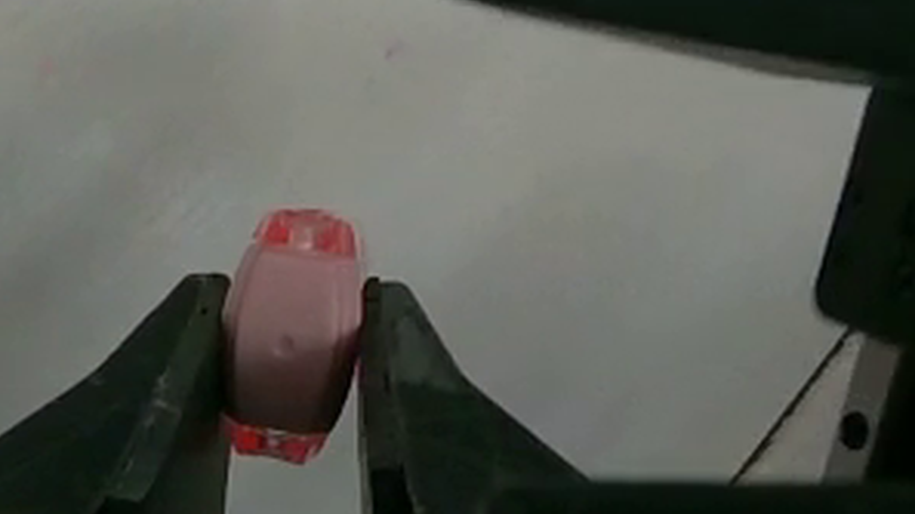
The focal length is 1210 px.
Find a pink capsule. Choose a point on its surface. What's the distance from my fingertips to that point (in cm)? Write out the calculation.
Where the fingertips would meet: at (290, 302), depth ~ 14.9 cm
Pink capsule: at (291, 315), depth ~ 12.9 cm
Ahead = object depth - fingertip depth = 12.9 - 14.9 = -2.0 cm
Right of the fingertips ~ 0.1 cm
Down from the fingertips ~ -0.1 cm
Distance = sqrt(ahead**2 + right**2 + down**2) = sqrt((-2.0)**2 + 0.1**2 + (-0.1)**2) = 2.0 cm
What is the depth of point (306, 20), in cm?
34.9
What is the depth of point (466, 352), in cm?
40.8
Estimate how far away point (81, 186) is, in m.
0.320
